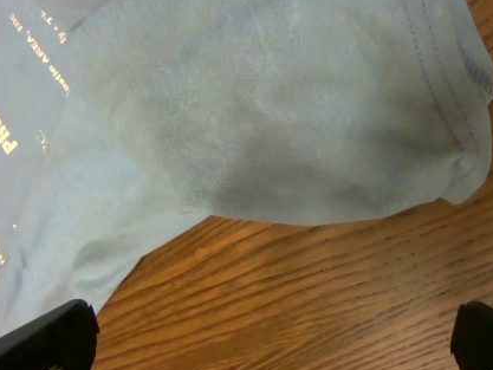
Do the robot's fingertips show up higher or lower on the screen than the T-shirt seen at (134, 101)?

lower

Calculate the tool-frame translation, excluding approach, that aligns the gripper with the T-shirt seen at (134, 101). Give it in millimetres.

76 millimetres left, 25 millimetres up

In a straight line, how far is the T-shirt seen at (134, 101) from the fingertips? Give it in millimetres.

153 millimetres

